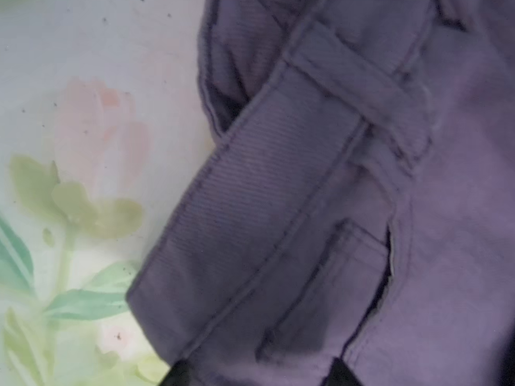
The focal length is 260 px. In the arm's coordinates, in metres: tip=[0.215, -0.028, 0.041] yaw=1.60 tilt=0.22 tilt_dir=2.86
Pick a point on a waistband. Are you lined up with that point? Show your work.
Waistband: at (257, 190)
Spot straight below the gripper: (256, 359)
Error right in the image ~ 0.001 m
Error up in the image ~ 0.058 m
Image right, in the arm's axes = (cos(yaw), sin(yaw)) = (cos(1.60), sin(1.60)) = (-0.029, 1.000)
Image up, in the arm's axes = (-sin(yaw), cos(yaw)) = (-1.000, -0.029)
Move = error right * image right + error up * image up = 0.001 * (-0.029, 1.000) + 0.058 * (-1.000, -0.029) = (-0.058, -0.001) m
Goal = tip + move = (0.215, -0.028) + (-0.058, -0.001) = (0.157, -0.029) m
Length of the move = sqrt((-0.058)**2 + (-0.001)**2) = 0.058 m
Lined up (within 0.02 m)? 0.058 >= 0.02, so no
